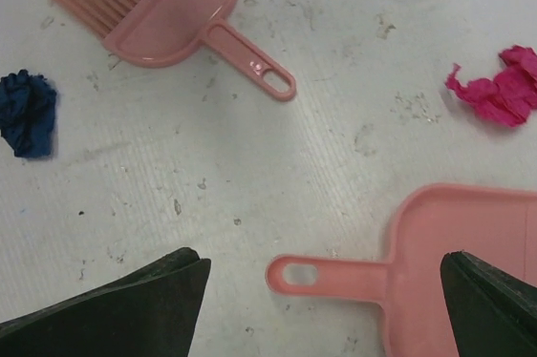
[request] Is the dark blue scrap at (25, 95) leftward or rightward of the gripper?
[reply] Left
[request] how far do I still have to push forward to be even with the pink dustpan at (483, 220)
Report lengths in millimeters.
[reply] 110 mm
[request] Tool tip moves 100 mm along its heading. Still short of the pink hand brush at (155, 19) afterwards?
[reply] Yes
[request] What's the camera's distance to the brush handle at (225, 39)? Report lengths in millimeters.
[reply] 314 mm
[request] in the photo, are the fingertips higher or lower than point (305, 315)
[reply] Higher
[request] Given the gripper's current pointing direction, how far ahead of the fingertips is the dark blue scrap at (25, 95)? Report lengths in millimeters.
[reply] 163 mm
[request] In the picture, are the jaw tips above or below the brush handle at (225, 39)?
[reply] Below
